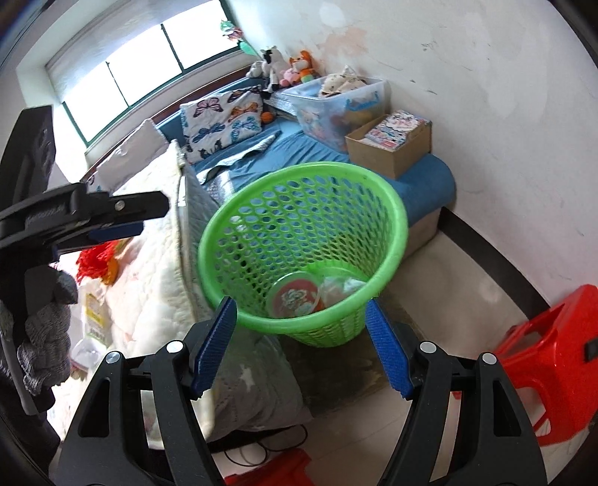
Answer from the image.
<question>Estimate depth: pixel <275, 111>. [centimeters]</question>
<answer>That's 142.4 cm.</answer>
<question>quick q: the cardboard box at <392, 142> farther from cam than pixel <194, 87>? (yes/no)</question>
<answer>No.</answer>
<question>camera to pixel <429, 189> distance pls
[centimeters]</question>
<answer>Depth: 66.3 cm.</answer>
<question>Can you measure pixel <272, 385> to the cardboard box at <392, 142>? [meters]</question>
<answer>Looks like 0.761 m.</answer>
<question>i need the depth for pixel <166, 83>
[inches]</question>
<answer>I'd say 65.8 in.</answer>
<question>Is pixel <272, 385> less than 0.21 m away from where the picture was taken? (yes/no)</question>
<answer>No.</answer>
